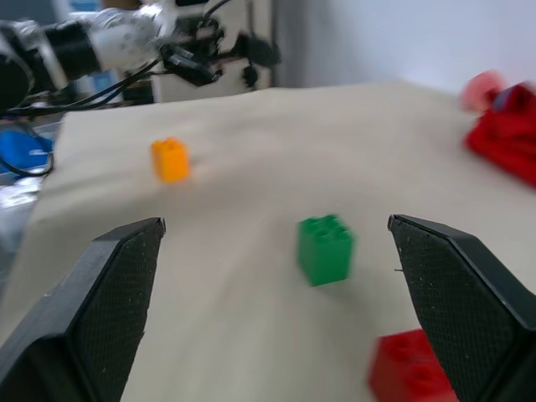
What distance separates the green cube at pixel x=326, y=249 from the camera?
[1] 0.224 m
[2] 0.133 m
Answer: [1]
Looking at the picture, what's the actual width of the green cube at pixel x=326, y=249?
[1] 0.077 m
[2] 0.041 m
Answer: [2]
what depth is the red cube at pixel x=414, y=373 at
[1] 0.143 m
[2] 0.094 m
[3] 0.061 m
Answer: [1]
